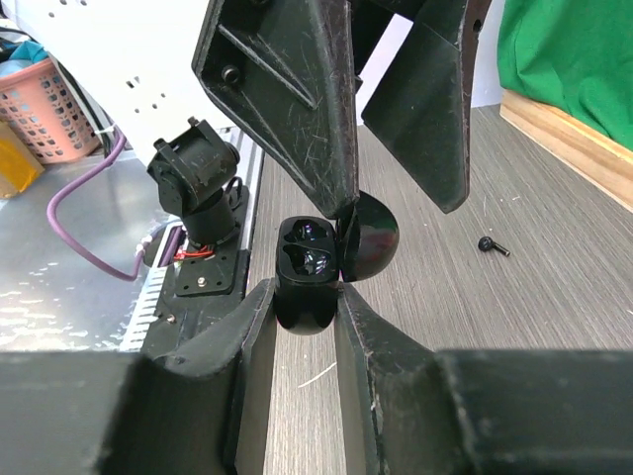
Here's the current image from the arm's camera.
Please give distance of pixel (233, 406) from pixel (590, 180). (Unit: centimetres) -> 54.5 centimetres
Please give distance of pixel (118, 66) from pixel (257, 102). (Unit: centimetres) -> 31.0 centimetres
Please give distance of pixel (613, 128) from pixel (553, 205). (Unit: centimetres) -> 15.6 centimetres
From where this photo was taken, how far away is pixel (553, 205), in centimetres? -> 45.4 centimetres
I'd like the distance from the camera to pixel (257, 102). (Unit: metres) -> 0.146 metres
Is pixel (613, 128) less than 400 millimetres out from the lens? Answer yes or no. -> no
